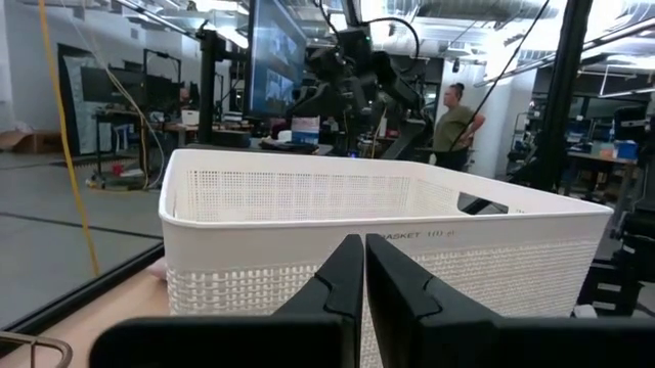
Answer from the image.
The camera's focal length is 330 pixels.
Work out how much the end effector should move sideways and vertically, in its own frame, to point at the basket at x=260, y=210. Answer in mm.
105 to the left / 126 down
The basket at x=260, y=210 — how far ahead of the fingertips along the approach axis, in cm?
31
